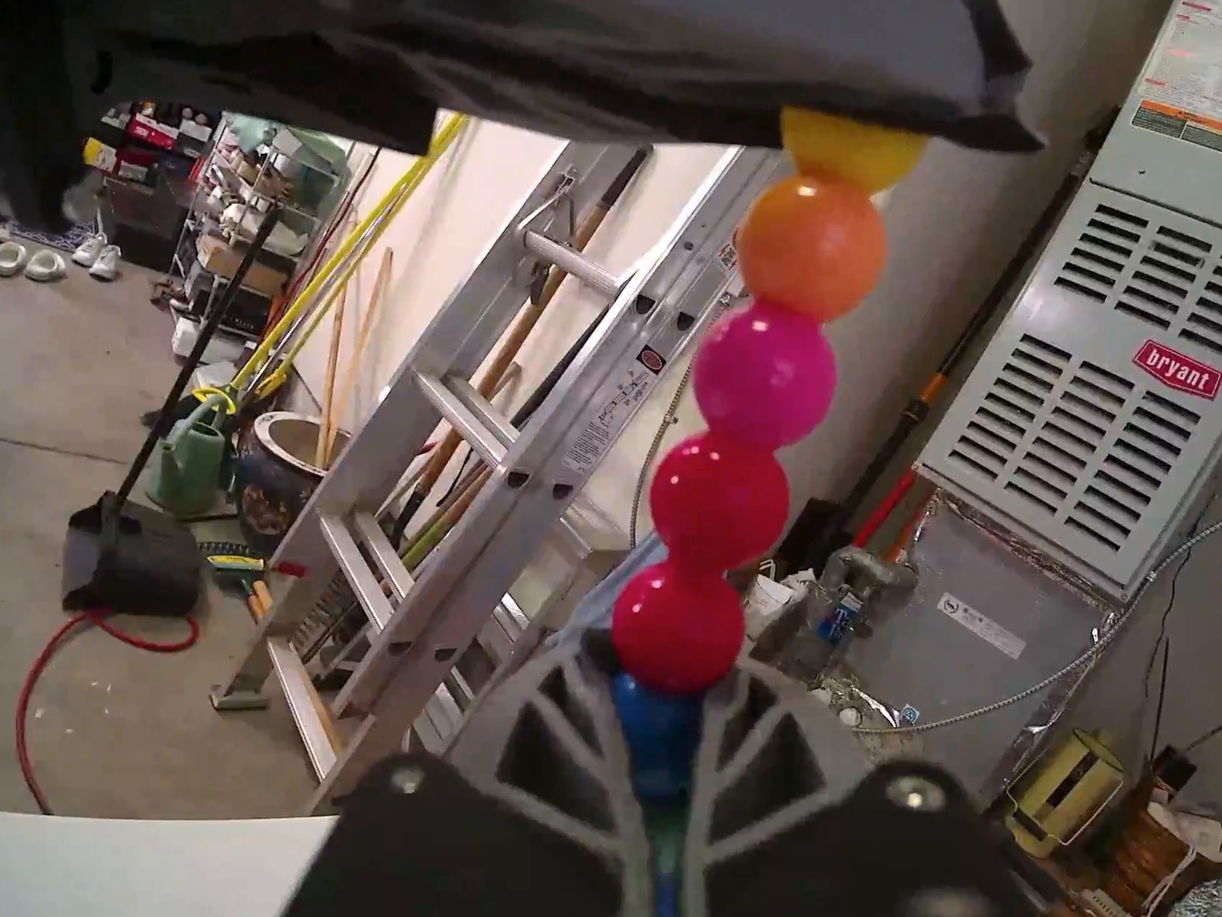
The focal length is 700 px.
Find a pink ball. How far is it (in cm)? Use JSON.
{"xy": [765, 391], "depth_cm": 10.0}
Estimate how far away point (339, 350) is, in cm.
223.7
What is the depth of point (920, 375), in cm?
152.8
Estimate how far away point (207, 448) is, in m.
1.72
